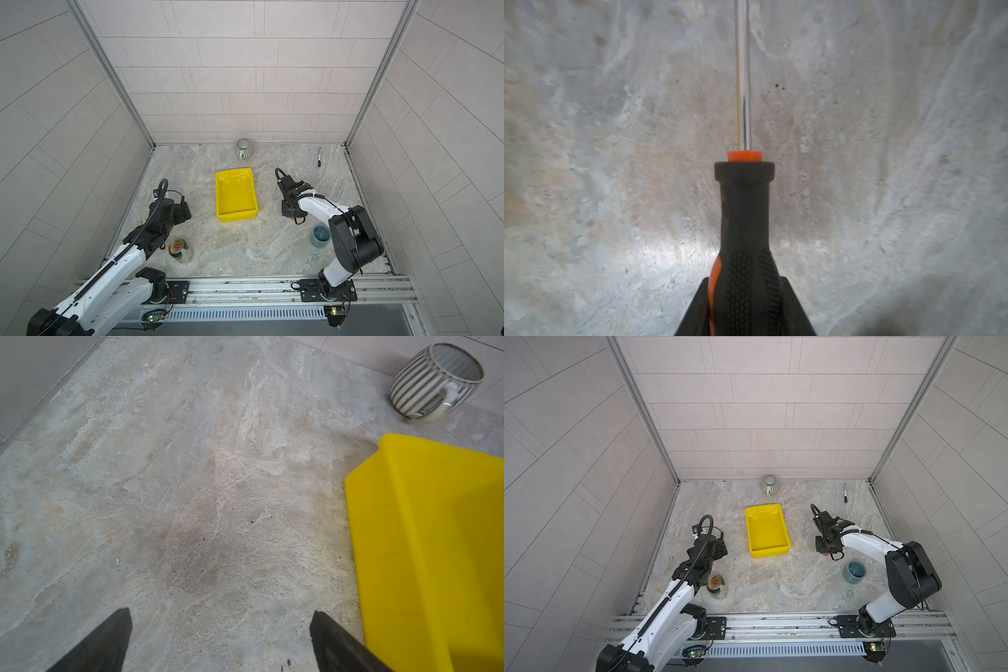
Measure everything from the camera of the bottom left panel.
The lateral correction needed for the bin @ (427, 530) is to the right.
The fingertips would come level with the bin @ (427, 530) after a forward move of 14.7 cm.
